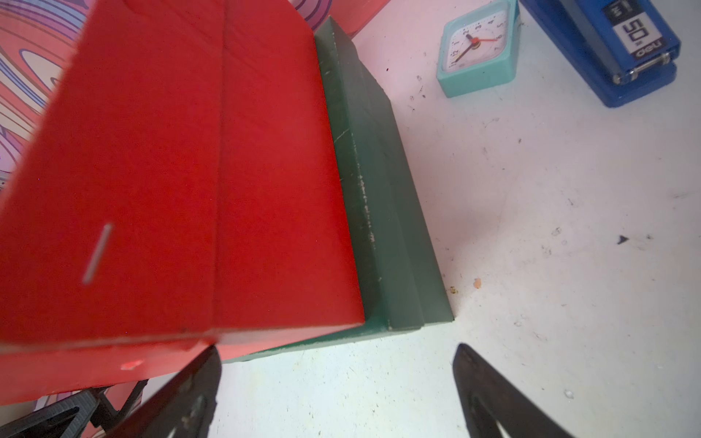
### What's the z-distance of the small teal clock located at x=478, y=58 from the camera?
220 mm

### What's the z-distance of the green shoebox located at x=402, y=291 from the camera?
137 mm

### sideways + vertical offset from gripper axis to the small teal clock located at x=478, y=58
123 mm right / 110 mm up

### hand lined up w/ the green shoebox located at x=402, y=291 to within 21 mm? Reply YES or NO.
NO

